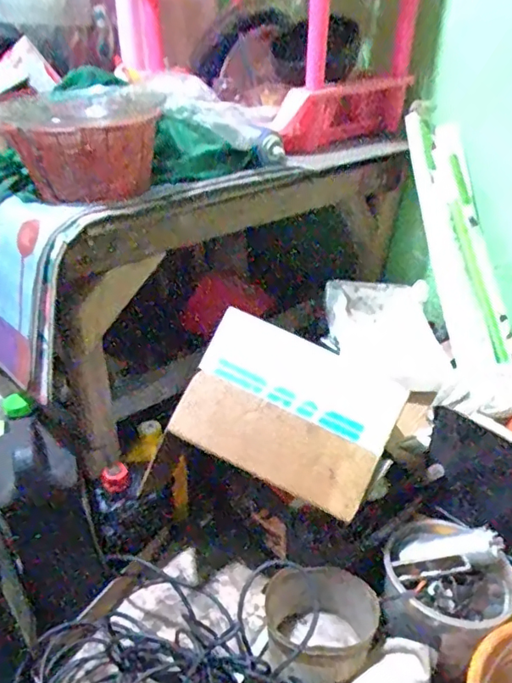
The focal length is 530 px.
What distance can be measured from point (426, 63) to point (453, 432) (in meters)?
0.625

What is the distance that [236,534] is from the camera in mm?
880

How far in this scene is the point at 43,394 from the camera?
30.02 inches

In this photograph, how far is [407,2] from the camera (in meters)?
0.909

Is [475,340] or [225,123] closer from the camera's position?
[225,123]

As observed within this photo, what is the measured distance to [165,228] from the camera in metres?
0.746

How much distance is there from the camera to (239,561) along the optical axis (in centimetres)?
87.9

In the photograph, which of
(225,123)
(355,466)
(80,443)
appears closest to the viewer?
(355,466)

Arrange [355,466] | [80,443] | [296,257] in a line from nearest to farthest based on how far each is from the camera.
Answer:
[355,466], [80,443], [296,257]

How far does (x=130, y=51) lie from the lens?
1.033 meters

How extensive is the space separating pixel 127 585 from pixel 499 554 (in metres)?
0.561

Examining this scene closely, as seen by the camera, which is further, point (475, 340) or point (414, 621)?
point (475, 340)

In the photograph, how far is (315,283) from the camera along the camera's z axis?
104.5cm

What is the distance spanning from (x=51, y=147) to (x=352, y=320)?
23.70 inches

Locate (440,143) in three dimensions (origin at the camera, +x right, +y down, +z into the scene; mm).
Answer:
(307, -326, 916)

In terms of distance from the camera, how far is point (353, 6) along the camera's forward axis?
102.5 cm

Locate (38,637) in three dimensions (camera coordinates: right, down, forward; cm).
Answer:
(-31.3, 42.6, 72.1)

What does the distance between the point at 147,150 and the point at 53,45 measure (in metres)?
0.744

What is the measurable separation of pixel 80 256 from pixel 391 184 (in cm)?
60.3

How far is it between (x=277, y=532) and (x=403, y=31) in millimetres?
859

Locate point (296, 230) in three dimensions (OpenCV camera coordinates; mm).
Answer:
(70, -193, 949)

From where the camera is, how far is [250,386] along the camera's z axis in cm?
69.9
